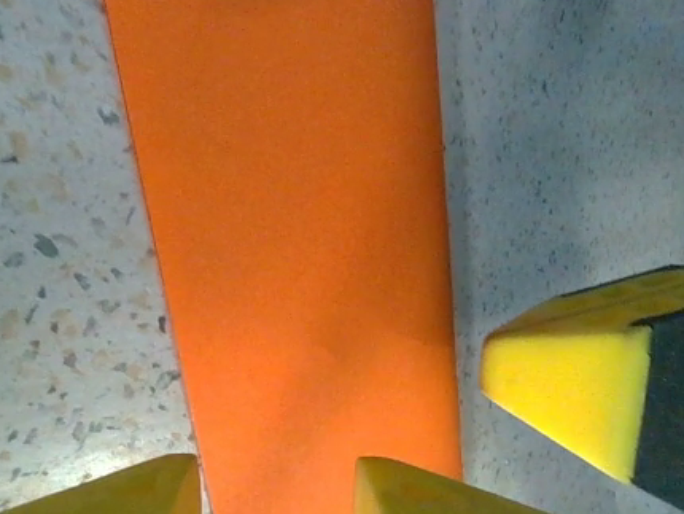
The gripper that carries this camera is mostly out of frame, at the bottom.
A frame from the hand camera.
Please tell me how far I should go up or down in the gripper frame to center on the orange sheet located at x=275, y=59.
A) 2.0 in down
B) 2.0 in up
B
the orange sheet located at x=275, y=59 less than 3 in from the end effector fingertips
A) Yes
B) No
B
